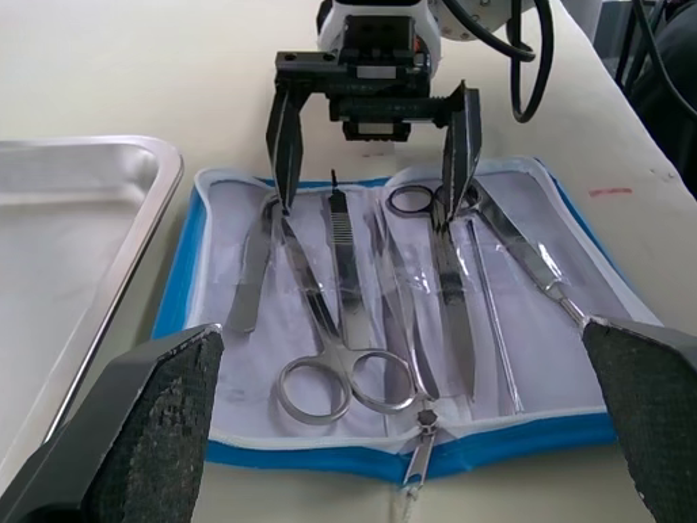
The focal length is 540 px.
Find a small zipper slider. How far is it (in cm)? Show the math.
Location: (414, 480)
Opposite edges: (413, 486), (430, 409)
Span in pixels = √((430 − 413)² + (486 − 409)²) = 79 px
Physical span ≈ 2.4 cm
Depth = focal length × physical span ÷ span in pixels = 540 × 2.4 ÷ 79 = 16.4 cm
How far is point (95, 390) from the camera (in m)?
0.07
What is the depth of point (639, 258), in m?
0.22
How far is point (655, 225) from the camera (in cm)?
23.3
